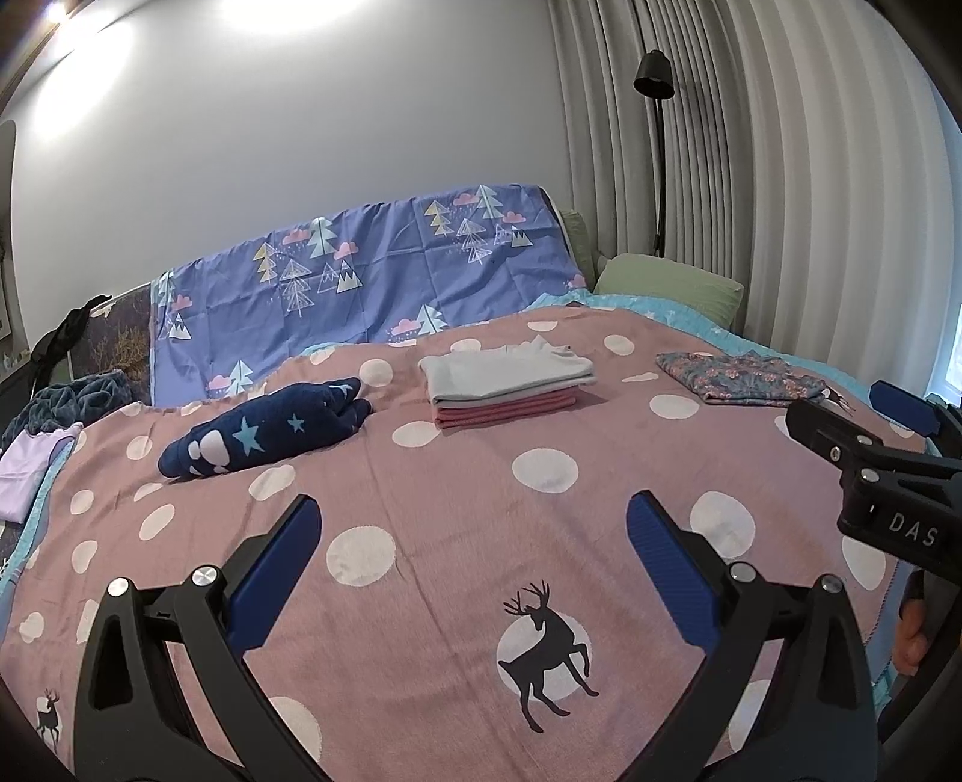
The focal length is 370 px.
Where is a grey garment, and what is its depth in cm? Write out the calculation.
Location: (469, 376)
Opposite edges: (427, 386), (580, 357)
Span in the image = sqrt((580 - 427)^2 + (386 - 357)^2) = 156 px
Real span: about 22.3 cm
Depth = focal length * real span / span in the image = 370 * 22.3 / 156 = 52.9 cm
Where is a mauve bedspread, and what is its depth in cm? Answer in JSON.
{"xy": [389, 642], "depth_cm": 22.6}
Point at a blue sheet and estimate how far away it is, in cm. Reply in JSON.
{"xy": [425, 264], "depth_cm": 114.4}
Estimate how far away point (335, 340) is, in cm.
103.6
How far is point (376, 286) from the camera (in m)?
1.087
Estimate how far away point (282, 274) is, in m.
1.002
